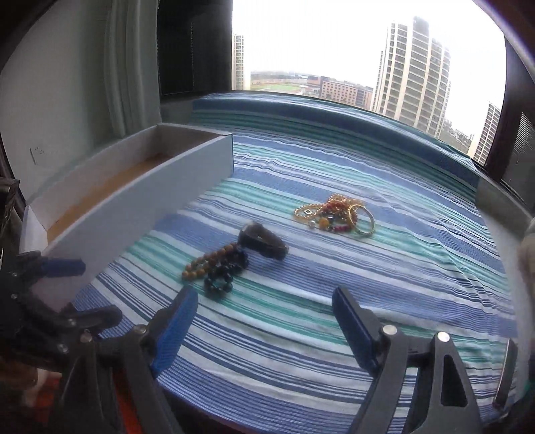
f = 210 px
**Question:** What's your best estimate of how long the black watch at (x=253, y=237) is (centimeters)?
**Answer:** Approximately 7.1 centimeters.

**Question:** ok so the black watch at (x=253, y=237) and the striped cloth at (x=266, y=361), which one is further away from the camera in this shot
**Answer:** The black watch is further away.

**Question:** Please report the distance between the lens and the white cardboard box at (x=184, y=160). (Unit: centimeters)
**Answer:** Roughly 32.5 centimeters from the viewpoint.

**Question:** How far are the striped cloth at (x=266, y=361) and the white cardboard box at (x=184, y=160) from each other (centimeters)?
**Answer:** ~32.8 centimeters

